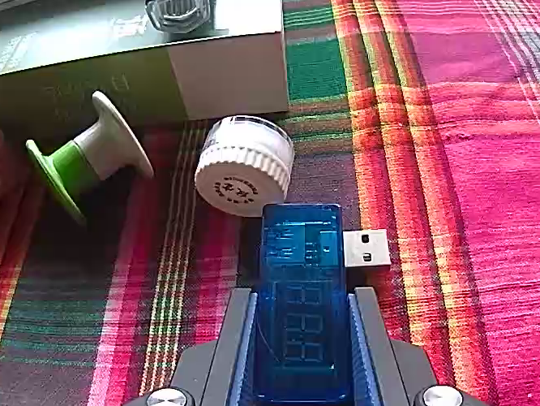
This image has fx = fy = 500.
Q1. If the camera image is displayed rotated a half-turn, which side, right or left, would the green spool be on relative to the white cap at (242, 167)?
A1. right

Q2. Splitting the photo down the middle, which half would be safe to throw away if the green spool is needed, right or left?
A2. right

